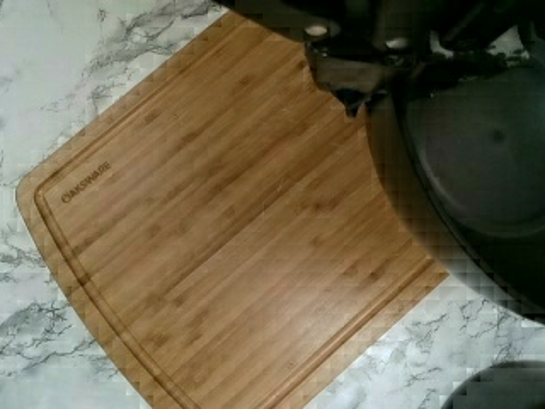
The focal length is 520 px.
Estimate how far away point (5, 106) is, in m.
0.48
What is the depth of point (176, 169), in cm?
44.7
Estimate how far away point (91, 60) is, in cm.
47.8
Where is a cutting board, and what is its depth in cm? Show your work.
Position in the image: (223, 230)
Edge pixels: (122, 99), (342, 371)
Apparent span = sqrt((342 - 122)**2 + (371 - 99)**2) = 350 px
Actual span ~ 29.6 cm
Distance from the camera = focal length * actual span / apparent span = 520 * 29.6 / 350 = 44.0 cm
